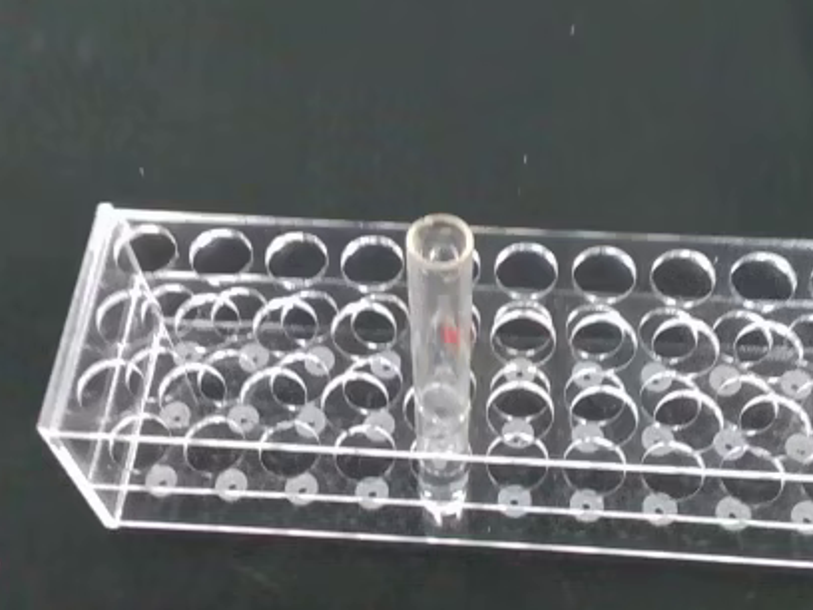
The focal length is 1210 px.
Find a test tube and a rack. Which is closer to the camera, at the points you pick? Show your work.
Test tube: at (443, 351), depth ~ 31.9 cm
Rack: at (485, 381), depth ~ 40.6 cm
Depths: 31.9 < 40.6
Closer to the camera: test tube
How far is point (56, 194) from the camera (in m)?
0.483
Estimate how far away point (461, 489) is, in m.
0.388
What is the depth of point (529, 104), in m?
0.504
